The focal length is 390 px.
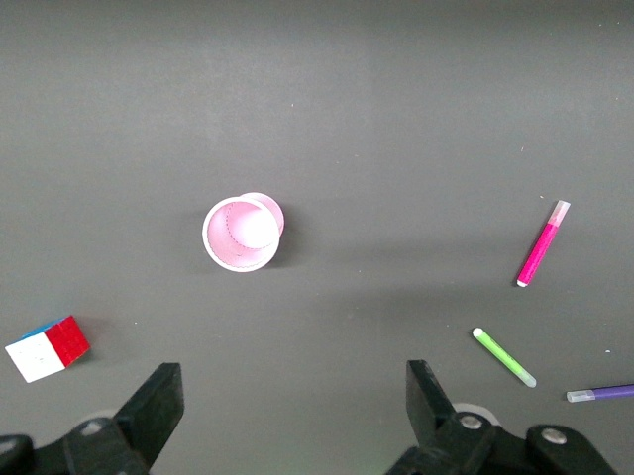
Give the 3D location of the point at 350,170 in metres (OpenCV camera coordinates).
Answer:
(0.041, -0.098, 0.530)

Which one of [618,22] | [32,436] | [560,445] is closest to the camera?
[560,445]

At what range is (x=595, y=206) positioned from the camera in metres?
0.538

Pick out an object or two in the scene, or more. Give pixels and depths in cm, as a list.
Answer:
- pink marker (542, 243): 54.1 cm
- pink cup (240, 233): 54.4 cm
- colour cube (48, 347): 52.4 cm

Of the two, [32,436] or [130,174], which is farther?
[32,436]

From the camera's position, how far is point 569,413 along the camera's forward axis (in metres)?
0.608

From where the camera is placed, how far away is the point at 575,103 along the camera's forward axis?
51.0 centimetres

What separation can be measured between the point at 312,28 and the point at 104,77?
0.283 metres

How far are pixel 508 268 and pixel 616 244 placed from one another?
0.516 ft

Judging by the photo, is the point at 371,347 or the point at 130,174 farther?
the point at 371,347

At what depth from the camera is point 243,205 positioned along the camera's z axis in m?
0.534

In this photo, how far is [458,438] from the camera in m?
0.098

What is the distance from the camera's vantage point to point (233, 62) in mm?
501

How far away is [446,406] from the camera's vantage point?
0.116 meters

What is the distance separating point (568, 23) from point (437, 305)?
41.1 centimetres

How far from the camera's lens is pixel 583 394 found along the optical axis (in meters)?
0.595

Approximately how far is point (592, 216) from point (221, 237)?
1.706ft

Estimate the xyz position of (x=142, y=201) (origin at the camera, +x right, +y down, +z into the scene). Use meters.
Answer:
(-0.251, -0.057, 0.539)
